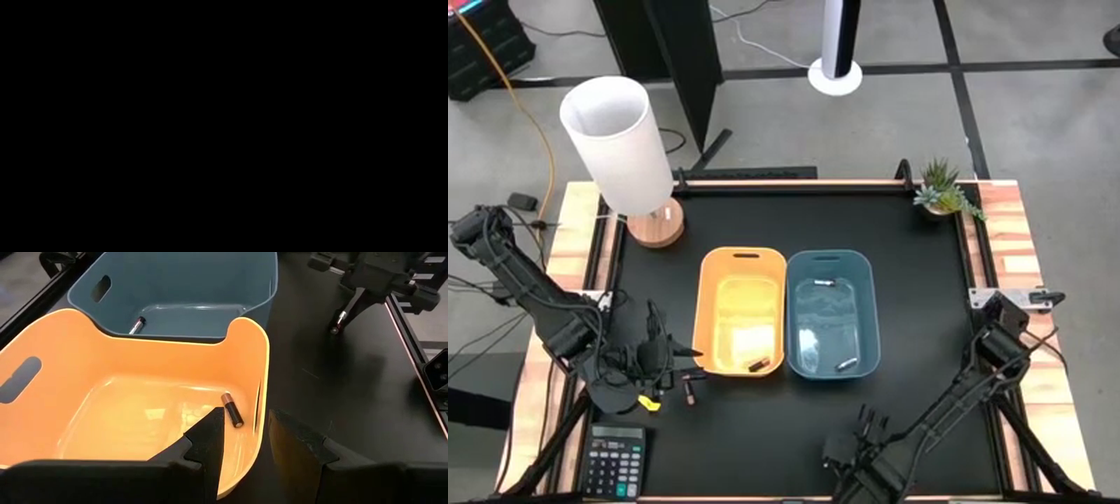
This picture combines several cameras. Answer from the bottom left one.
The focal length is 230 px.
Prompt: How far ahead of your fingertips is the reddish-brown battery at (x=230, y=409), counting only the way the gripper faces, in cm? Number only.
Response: 17.0

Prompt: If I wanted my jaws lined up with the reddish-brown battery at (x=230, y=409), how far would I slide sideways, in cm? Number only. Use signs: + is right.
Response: -0.4

